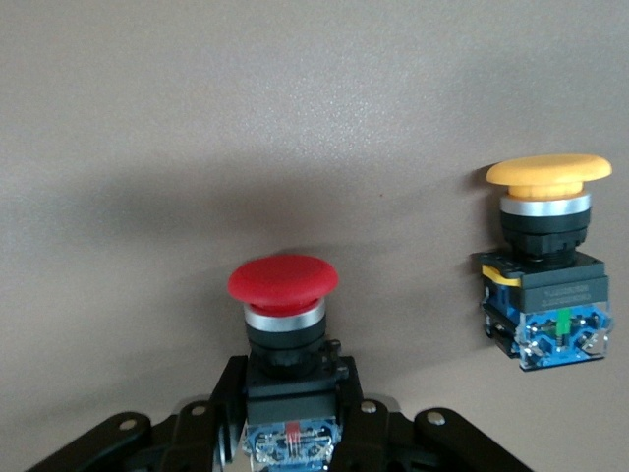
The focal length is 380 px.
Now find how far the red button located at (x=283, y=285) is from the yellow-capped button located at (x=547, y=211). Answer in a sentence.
A string stretched from the yellow-capped button located at (x=547, y=211) to the red button located at (x=283, y=285) would measure 0.093 m.

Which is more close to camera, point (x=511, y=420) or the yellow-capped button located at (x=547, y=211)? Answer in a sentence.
Of point (x=511, y=420) and the yellow-capped button located at (x=547, y=211), nearest the camera position is the yellow-capped button located at (x=547, y=211).

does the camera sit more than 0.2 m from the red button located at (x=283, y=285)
Nope.

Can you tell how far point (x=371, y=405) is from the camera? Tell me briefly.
Measured from the camera, point (x=371, y=405) is 0.117 m away.

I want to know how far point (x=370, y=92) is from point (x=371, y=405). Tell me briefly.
Point (x=370, y=92) and point (x=371, y=405) sit about 0.110 m from each other.

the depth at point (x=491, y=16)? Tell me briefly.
The distance between the lens and point (x=491, y=16) is 0.141 m.

